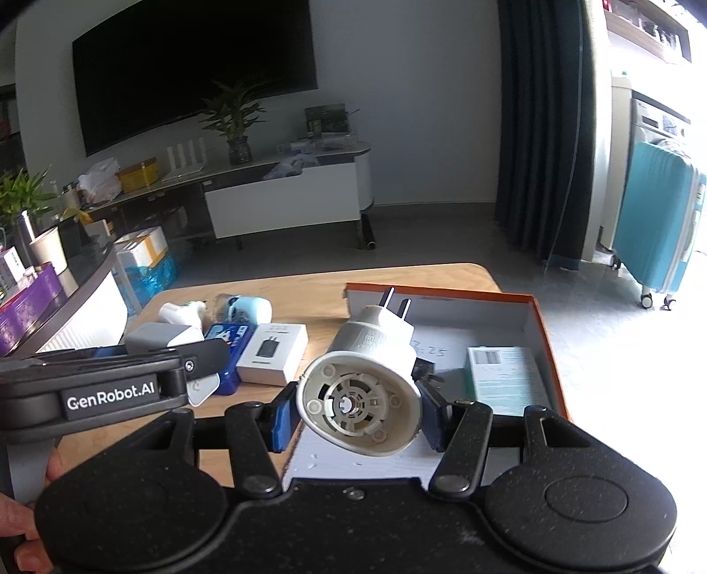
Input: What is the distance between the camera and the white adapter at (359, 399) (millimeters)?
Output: 119
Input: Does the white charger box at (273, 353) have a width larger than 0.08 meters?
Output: nope
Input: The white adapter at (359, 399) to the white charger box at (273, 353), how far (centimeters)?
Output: 23
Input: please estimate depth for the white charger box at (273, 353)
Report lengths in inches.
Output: 13
